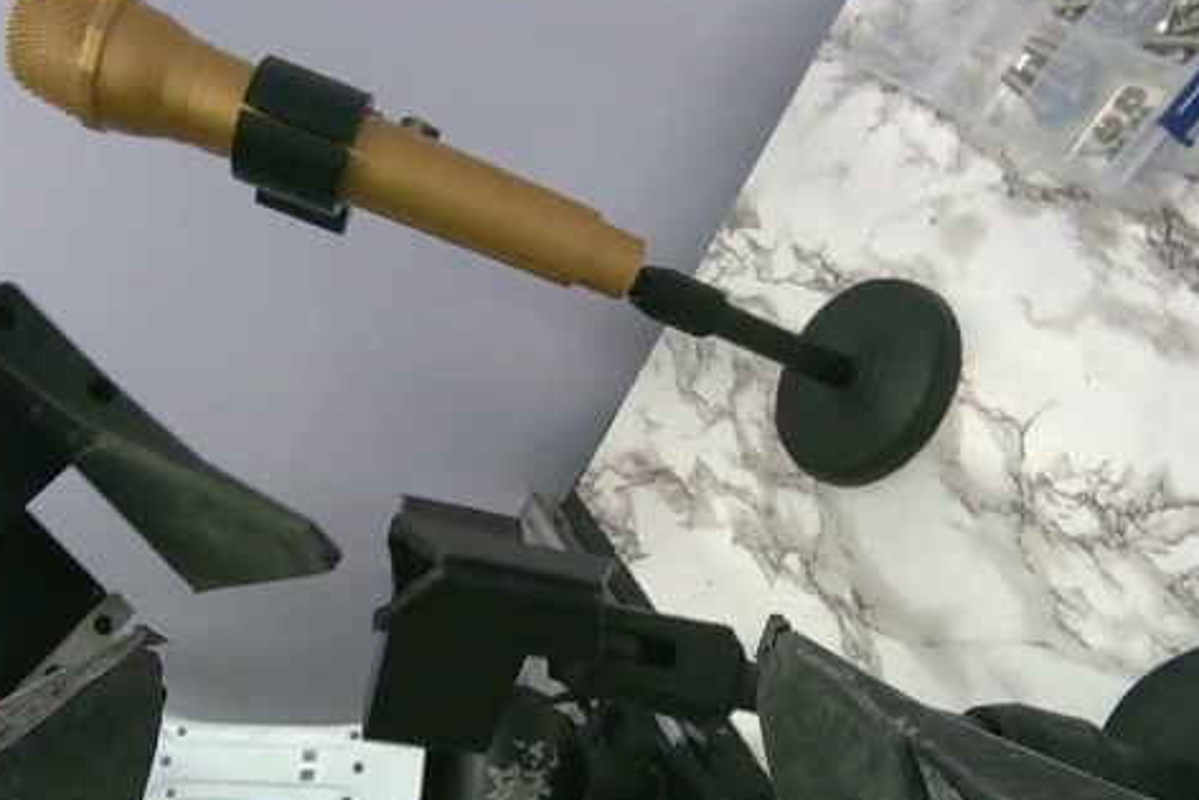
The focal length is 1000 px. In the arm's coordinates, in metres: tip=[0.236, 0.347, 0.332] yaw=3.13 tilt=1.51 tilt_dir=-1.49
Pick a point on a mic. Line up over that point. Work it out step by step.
Mic: pixel (316, 133)
Going straight down, the gripper lands: right of the image
Offset right in the image ≈ -0.091 m
Offset up in the image ≈ 0.232 m
Image right, in the arm's axes = (cos(yaw), sin(yaw)) = (cos(3.13), sin(3.13)) = (-1.000, 0.012)
Image up, in the arm's axes = (-sin(yaw), cos(yaw)) = (-0.012, -1.000)
Move = offset right × image right + offset up × image up = -0.091 × (-1.000, 0.012) + 0.232 × (-0.012, -1.000) = (0.088, -0.233) m
Target = tip + move = (0.236, 0.347) + (0.088, -0.233) = (0.324, 0.114) m
Distance to move = √(0.088² + (-0.233)²) = 0.249 m
Lined up to begin with (within 0.02 m)? 0.249 ≥ 0.02, so no
